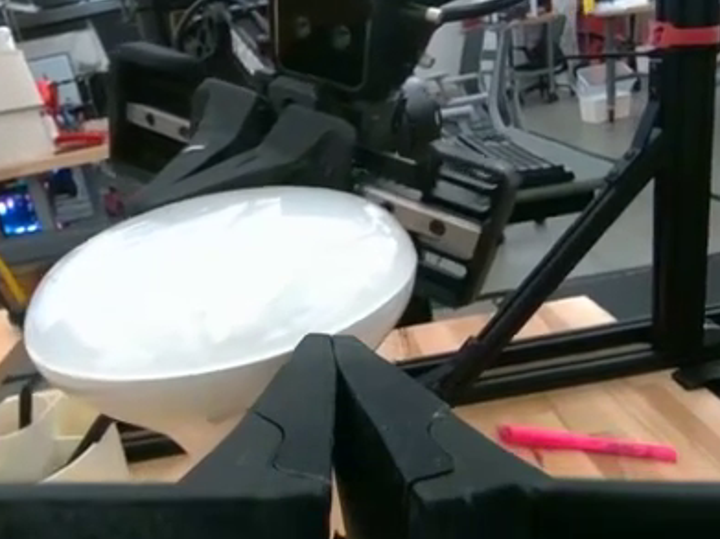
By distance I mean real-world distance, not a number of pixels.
Input: Could you work out the distance between the spot at (232, 400) and the spot at (30, 91)?
Output: Roughly 2.019 m.
Input: Could you work out the distance between the spot at (181, 249) and the spot at (387, 195)?
Output: Roughly 0.105 m.
Input: Could you work out the distance between the spot at (0, 56) and the spot at (415, 368)?
Output: Roughly 1.804 m.
Input: Depth of the spot at (0, 56) from the viewer?
Output: Roughly 1.738 m.
